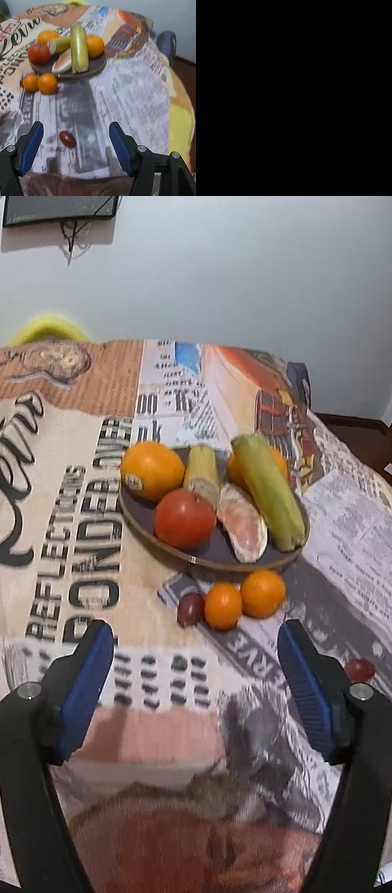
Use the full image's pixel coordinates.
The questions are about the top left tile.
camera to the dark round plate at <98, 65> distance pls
Roughly 27.2 centimeters
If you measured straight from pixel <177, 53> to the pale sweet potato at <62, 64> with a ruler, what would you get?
Roughly 176.8 centimeters
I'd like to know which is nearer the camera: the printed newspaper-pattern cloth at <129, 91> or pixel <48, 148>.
Pixel <48, 148>
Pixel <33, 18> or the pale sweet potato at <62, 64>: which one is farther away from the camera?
Pixel <33, 18>
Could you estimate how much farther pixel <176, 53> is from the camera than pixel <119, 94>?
Roughly 115.7 centimeters
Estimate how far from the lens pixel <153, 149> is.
Roughly 18.1 centimeters
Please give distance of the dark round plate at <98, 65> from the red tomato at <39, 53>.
Roughly 13.2 centimeters
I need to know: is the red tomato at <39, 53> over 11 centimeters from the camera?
Yes
